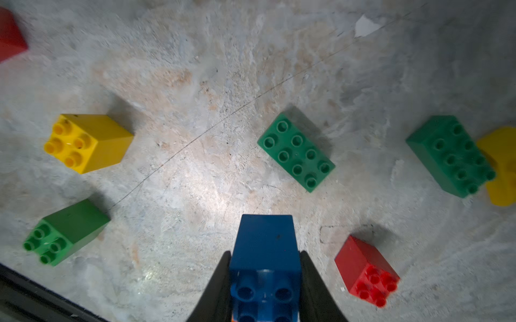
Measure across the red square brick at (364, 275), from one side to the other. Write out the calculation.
Actual size ≈ 4.7 cm
Edges: (352, 295), (379, 252)
Size in pixels = sqrt((379 - 352)^2 + (295 - 252)^2) = 51 px
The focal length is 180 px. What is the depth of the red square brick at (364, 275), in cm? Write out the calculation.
Depth = focal length * actual size / size in pixels = 180 * 4.7 / 51 = 16.6 cm
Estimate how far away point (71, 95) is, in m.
0.168
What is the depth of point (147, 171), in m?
0.181
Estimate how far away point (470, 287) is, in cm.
19.8
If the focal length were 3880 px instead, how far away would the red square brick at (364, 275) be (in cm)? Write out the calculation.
Depth = focal length * actual size / size in pixels = 3880 * 4.7 / 51 = 357.6 cm
